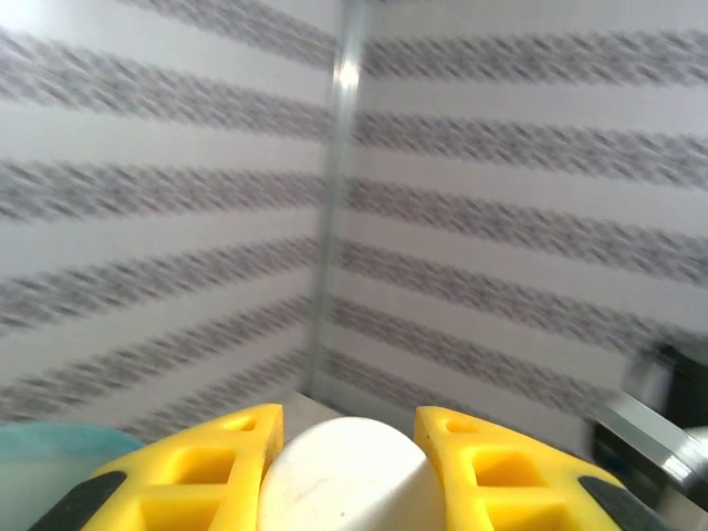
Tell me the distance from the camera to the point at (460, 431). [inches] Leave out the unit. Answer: 3.1
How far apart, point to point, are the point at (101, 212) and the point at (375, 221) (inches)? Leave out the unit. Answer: 20.1
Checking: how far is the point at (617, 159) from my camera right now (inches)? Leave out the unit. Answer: 25.7
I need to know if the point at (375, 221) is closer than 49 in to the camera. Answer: yes
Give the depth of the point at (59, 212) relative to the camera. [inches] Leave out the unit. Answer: 21.0
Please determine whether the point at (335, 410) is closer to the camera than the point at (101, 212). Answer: no
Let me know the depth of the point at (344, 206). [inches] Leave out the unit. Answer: 37.2
